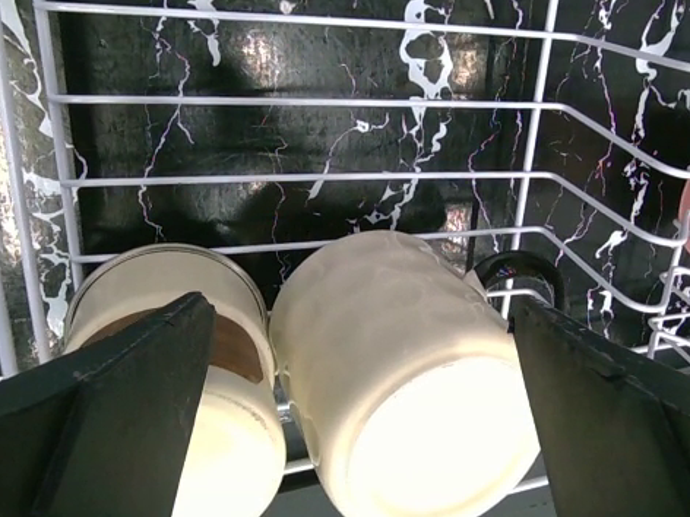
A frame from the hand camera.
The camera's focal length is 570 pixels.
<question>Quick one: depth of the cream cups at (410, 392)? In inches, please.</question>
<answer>6.6 in</answer>
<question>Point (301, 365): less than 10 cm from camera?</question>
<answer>no</answer>
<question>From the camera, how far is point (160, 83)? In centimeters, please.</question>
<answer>21.7 cm</answer>
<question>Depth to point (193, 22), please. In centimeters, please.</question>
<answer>21.2 cm</answer>
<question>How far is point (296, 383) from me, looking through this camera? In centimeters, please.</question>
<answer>19.6 cm</answer>
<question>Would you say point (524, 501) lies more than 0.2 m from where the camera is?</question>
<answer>yes</answer>
